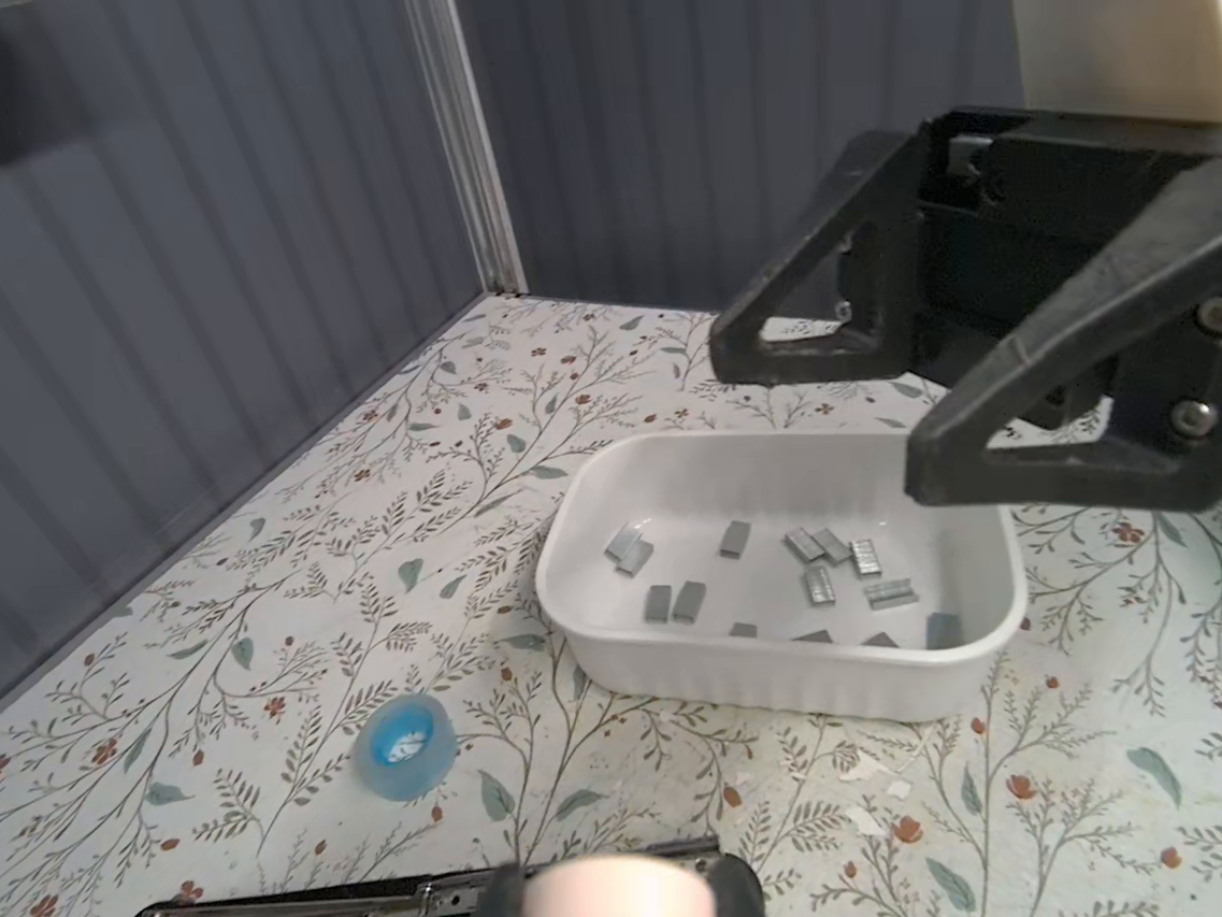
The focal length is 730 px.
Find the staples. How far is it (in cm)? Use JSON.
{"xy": [818, 583], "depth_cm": 44.1}
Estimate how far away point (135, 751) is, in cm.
44.4
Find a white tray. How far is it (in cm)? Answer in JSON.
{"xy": [694, 676], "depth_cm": 37.5}
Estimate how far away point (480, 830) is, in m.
0.367
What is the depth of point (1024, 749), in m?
0.349
